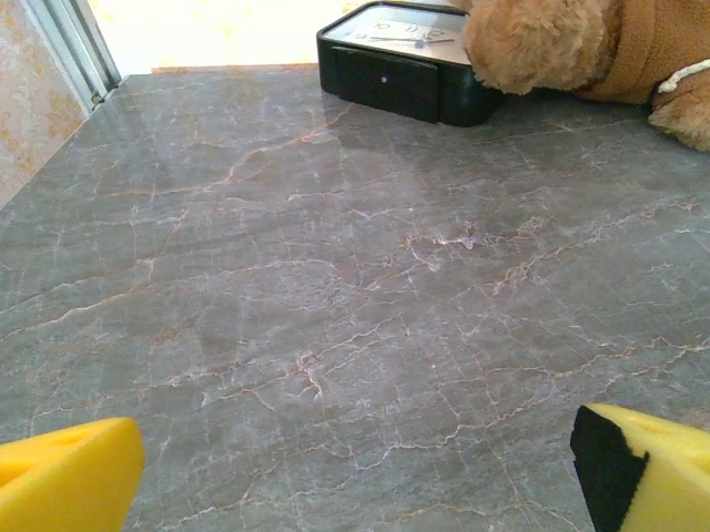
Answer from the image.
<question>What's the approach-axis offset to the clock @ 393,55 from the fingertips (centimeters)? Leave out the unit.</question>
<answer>27</answer>
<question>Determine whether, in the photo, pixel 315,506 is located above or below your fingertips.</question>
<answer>below</answer>
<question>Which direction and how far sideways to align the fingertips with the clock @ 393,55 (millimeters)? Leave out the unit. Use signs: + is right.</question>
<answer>25</answer>
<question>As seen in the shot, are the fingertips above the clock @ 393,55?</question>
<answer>no</answer>
